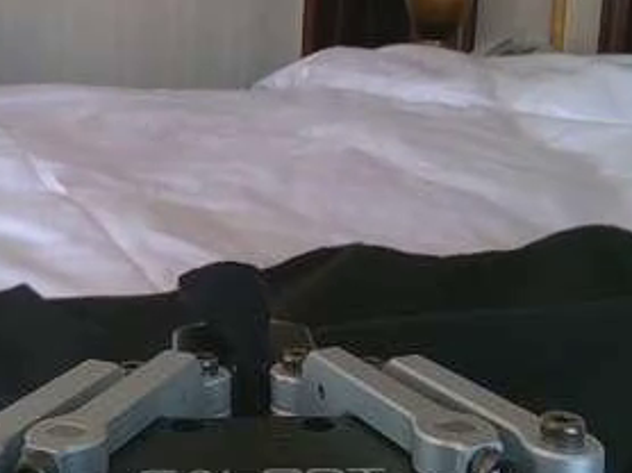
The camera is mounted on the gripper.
the spot at [1, 217] depth value: 0.66 m.
lens-to-spot at [73, 42] distance: 3.53 m.
the spot at [619, 76] minus the spot at [205, 176] depth: 0.50 m.
point-to-point distance the spot at [1, 217]–the spot at [373, 23]: 3.49 m.
the spot at [205, 176] / the spot at [619, 76] distance: 0.76 m.
distance camera to the spot at [226, 51]: 3.87 m.
